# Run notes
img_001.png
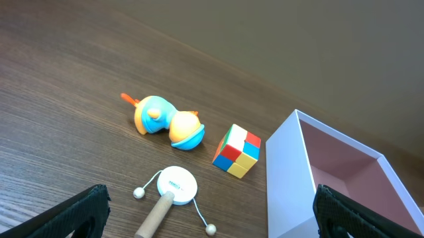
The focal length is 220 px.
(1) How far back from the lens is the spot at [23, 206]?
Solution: Approximately 19.0 centimetres
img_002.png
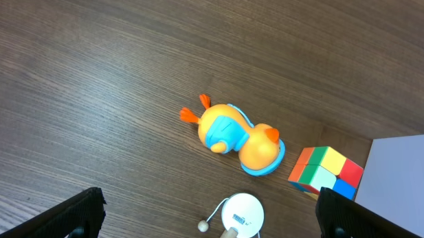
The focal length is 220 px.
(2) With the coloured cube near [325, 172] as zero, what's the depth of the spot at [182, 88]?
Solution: Approximately 4.5 centimetres
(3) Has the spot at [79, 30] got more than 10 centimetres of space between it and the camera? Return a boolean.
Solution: True
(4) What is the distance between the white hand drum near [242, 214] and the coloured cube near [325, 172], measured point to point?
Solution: Approximately 10.3 centimetres
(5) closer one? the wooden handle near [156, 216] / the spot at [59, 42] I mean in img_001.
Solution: The wooden handle near [156, 216]
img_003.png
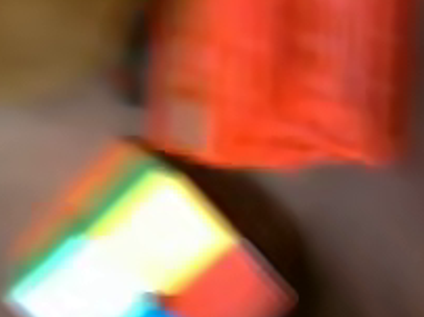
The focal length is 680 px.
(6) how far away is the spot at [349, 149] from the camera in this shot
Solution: Approximately 15.6 centimetres
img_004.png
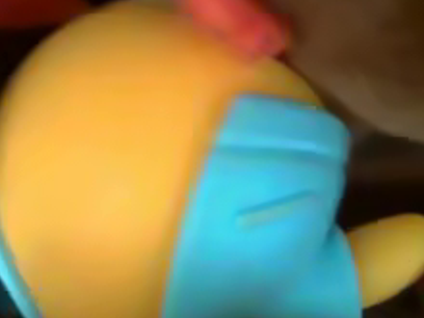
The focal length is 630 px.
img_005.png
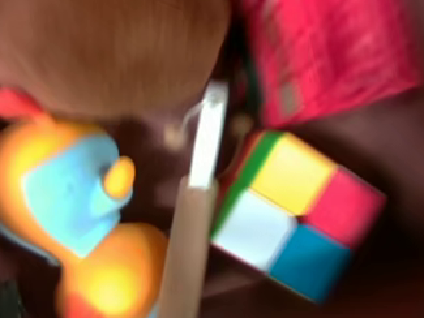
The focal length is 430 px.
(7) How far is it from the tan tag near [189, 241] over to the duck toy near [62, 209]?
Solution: Approximately 4.7 centimetres
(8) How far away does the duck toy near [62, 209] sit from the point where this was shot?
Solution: Approximately 15.1 centimetres
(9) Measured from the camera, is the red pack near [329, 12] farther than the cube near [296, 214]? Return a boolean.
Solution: False
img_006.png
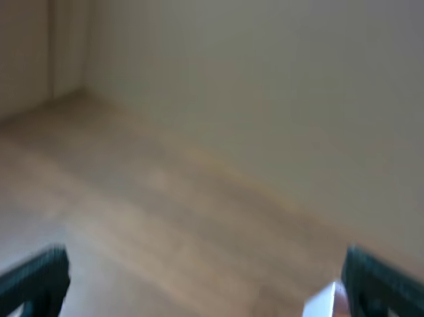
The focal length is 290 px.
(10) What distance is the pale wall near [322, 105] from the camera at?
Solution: Approximately 59.6 centimetres
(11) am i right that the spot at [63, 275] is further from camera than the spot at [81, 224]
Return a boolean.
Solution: False
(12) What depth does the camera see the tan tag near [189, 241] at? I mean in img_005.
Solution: Approximately 15.9 centimetres
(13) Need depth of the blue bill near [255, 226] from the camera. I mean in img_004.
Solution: Approximately 7.6 centimetres
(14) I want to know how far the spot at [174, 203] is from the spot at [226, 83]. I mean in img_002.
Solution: Approximately 16.1 centimetres
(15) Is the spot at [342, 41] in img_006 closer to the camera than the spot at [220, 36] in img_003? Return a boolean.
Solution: False
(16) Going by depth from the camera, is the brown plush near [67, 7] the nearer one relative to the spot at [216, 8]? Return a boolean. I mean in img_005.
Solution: True
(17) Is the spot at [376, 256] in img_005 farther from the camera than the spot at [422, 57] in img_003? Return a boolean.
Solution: True
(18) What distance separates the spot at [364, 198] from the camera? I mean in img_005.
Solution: Approximately 16.2 centimetres
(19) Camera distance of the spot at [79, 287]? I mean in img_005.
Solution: Approximately 15.8 centimetres
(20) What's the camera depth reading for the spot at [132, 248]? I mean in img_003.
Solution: Approximately 16.6 centimetres
